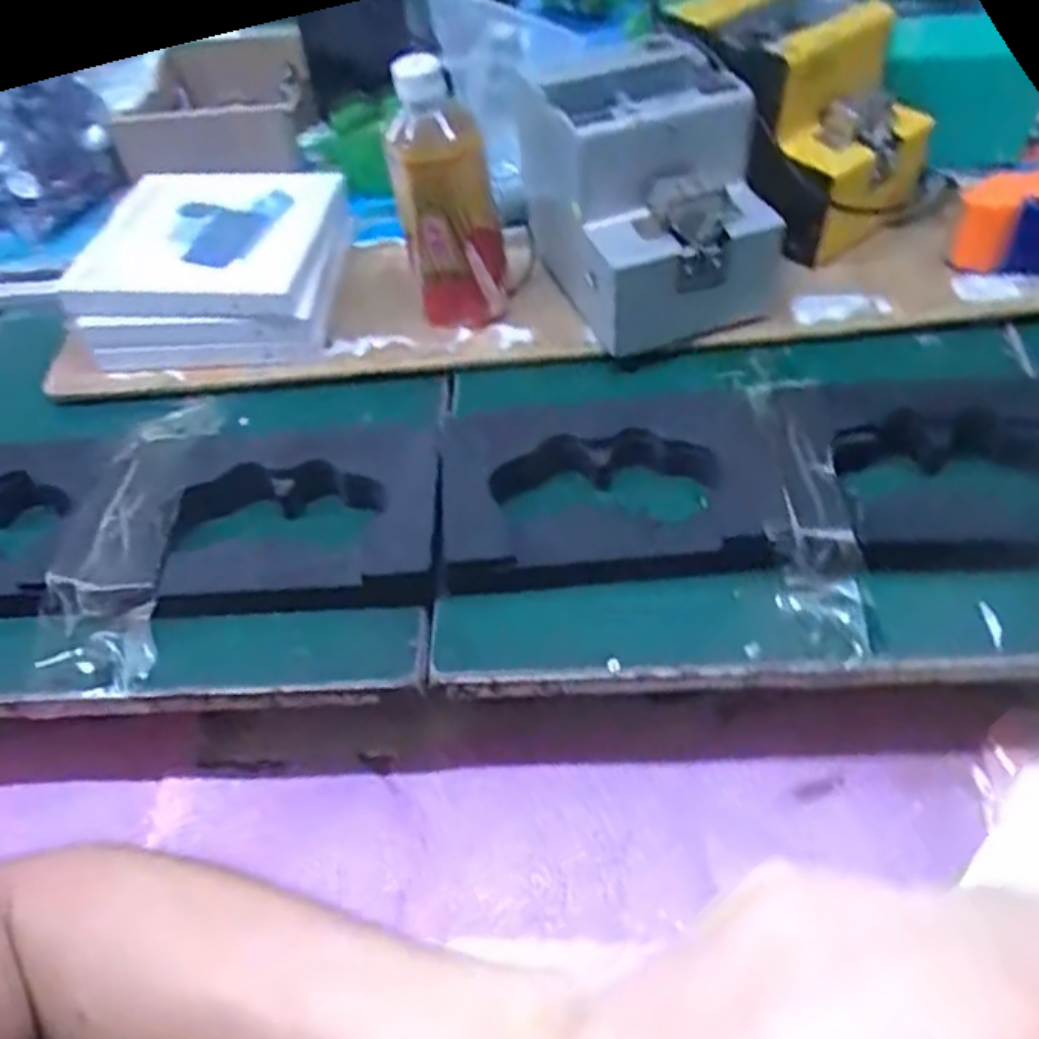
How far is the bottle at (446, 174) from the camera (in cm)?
62.5
